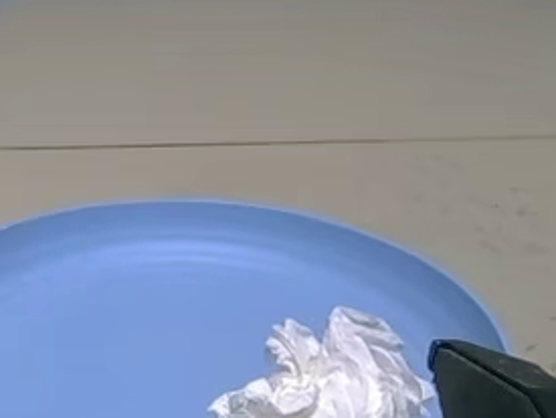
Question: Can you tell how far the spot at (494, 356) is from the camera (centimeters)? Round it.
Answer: Approximately 11 cm.

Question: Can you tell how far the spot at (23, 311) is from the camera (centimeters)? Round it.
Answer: Approximately 27 cm.

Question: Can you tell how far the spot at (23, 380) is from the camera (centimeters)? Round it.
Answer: Approximately 24 cm.

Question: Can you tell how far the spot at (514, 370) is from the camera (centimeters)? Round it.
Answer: Approximately 11 cm.

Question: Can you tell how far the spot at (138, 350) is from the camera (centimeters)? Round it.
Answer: Approximately 26 cm.

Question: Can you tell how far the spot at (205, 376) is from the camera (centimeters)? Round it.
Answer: Approximately 25 cm.

